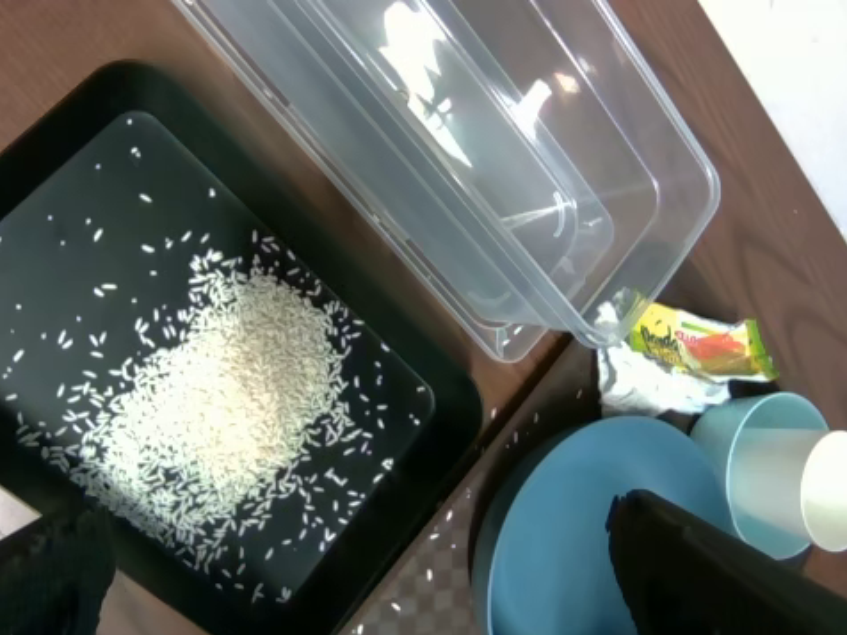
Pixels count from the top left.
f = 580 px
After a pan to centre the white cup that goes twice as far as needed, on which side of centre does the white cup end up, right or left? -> left
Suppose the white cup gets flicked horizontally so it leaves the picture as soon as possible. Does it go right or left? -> right
